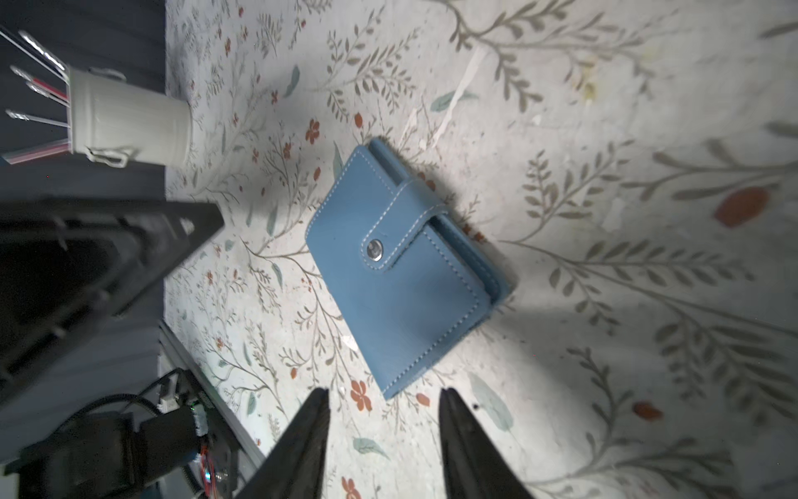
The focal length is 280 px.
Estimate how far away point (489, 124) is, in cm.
11.6
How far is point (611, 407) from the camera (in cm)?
9.1
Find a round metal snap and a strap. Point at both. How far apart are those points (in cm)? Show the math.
Round metal snap: pixel (375, 246), depth: about 13.2 cm
Strap: pixel (414, 205), depth: about 12.0 cm
Difference across the image: about 2.4 cm
Depth difference = 13.2 - 12.0 = 1.2 cm
Distance = sqrt(difference across the image^2 + depth difference^2) = sqrt(2.4^2 + 1.2^2) = 2.7 cm
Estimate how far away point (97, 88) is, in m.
0.32
